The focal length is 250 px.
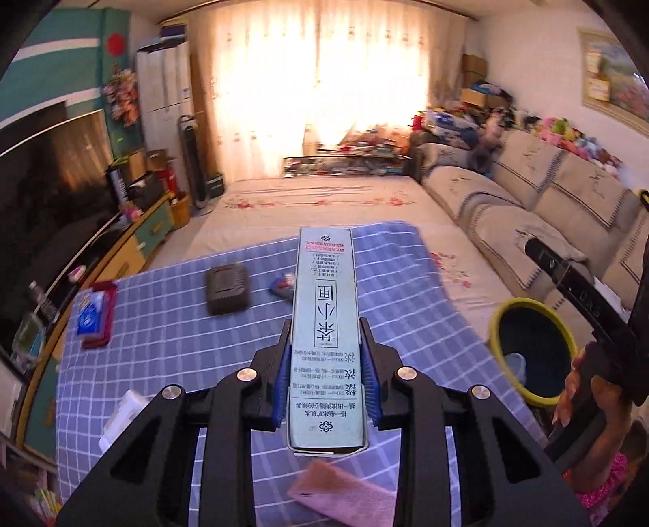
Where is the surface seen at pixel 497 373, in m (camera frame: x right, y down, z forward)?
(0.211, 0.127, 0.225)

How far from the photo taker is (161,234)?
160.7 cm

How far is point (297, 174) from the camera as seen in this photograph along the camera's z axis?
91.16 inches

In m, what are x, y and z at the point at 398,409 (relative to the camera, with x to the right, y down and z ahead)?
(0.023, 0.042, 0.064)

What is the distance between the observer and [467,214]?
1.36m

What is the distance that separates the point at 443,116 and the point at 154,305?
236.7 centimetres

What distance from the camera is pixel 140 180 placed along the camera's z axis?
1.42m

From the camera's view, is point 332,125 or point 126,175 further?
point 332,125

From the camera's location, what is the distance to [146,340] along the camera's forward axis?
265 millimetres

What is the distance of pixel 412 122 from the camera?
2220 mm

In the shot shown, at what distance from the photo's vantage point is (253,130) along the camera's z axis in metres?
2.23

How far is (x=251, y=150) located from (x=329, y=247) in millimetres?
2640

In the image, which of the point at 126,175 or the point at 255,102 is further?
the point at 255,102

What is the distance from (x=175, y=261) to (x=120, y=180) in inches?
29.50

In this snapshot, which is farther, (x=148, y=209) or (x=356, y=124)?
(x=356, y=124)

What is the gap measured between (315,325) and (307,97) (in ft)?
8.59

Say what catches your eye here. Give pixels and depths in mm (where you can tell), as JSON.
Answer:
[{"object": "pink carton", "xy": [344, 496]}, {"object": "white bottle", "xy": [121, 418]}, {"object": "blue tube", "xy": [282, 286], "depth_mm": 332}, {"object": "yellow-rimmed trash bin", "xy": [530, 353]}, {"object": "red tray", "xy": [109, 313]}, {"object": "dark plastic box", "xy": [227, 288], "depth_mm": 302}]

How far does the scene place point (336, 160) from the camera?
227.6 centimetres
